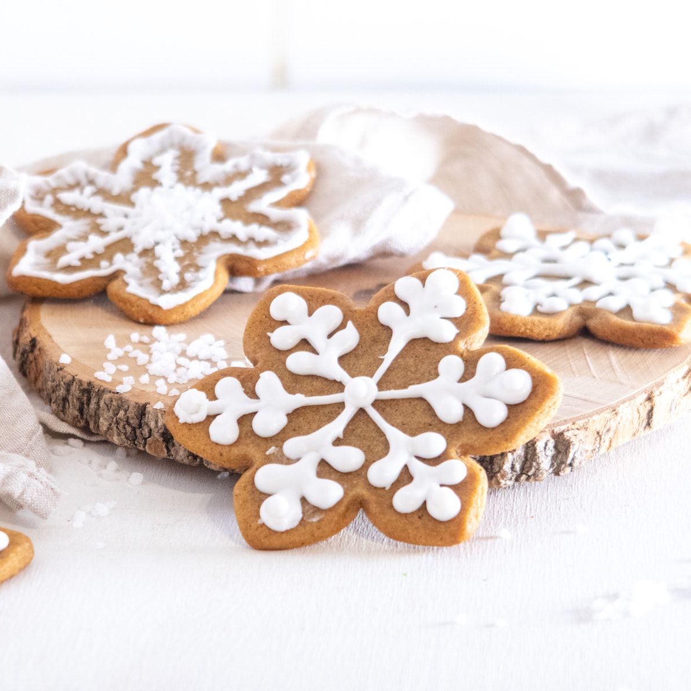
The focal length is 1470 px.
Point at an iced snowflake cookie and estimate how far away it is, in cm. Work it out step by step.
Pixel: (366, 411)
Edges: (176, 439), (553, 376)
Size in the image = √((553 - 176)² + (439 - 376)²) = 382 px
True size ≈ 8.7 cm
Distance = focal length × true size / size in the image = 1470 × 8.7 / 382 = 33.5 cm
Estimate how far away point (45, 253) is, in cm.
41.6
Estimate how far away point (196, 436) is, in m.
0.34
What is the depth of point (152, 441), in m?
0.35
